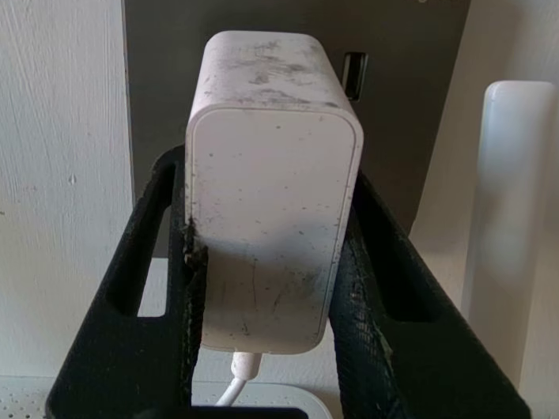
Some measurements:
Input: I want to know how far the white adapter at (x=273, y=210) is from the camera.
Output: About 0.094m
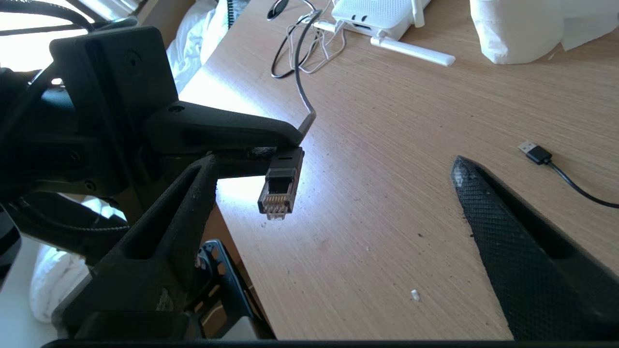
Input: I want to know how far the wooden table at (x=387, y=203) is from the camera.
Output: About 0.388m
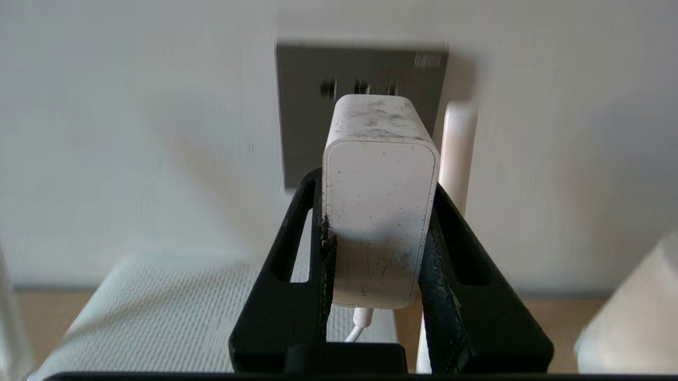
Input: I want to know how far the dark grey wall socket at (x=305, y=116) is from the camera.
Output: About 0.197m
